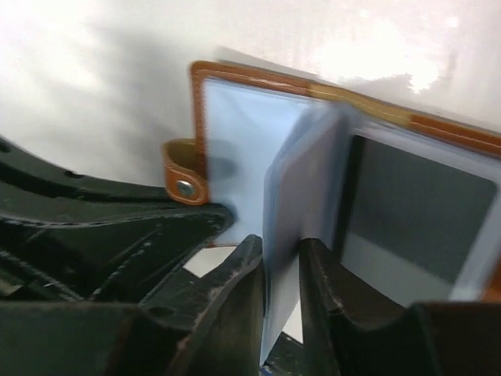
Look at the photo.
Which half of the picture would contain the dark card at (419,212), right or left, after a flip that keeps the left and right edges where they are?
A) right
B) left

A) right

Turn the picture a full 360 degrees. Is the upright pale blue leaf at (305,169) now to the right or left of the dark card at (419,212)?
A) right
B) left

B) left

